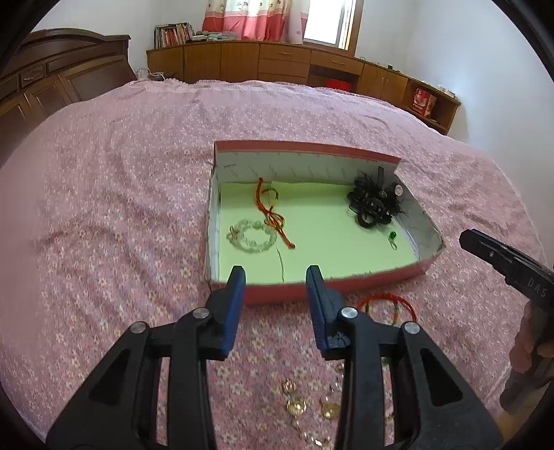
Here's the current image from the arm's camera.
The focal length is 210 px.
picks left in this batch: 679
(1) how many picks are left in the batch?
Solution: There are 679 picks left.
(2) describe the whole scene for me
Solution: An open box with a green bottom sits on a bed with a pink floral cover, with some cords and beaded jewelry in and around it. Black gripper fingers reach in from the bottom, and another black tool and part of a hand show at the right. Behind the bed there's a wooden headboard, a long wooden cabinet and a curtained window.
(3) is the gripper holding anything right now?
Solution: No, nothing between the fingers
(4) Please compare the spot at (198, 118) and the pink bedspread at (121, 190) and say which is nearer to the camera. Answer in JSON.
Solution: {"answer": "pink bedspread at (121, 190)"}
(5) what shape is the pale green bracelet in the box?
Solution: It's a round ring of beads.
